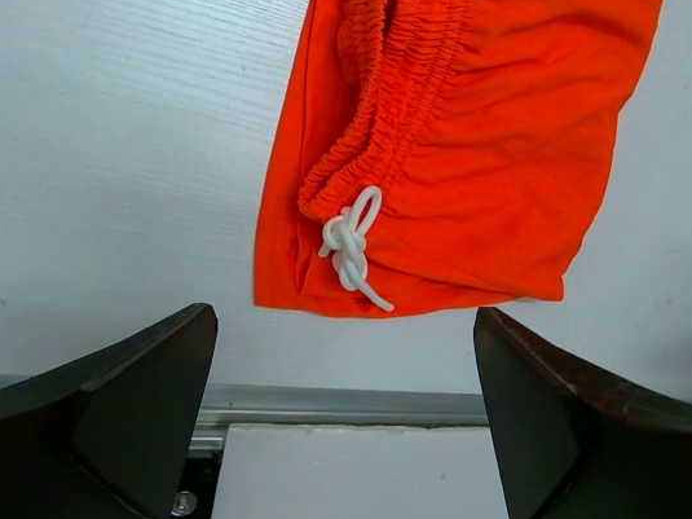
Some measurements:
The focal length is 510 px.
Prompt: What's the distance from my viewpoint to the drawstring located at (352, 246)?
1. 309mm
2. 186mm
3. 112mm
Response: 1

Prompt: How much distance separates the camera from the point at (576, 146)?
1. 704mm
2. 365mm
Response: 2

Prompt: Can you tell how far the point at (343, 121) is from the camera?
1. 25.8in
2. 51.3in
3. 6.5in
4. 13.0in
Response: 4

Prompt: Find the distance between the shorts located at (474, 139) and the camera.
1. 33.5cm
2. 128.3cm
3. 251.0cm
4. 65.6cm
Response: 1

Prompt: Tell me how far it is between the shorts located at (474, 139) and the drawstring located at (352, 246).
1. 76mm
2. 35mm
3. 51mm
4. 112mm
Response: 4

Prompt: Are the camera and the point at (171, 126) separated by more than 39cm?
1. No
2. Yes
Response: 1

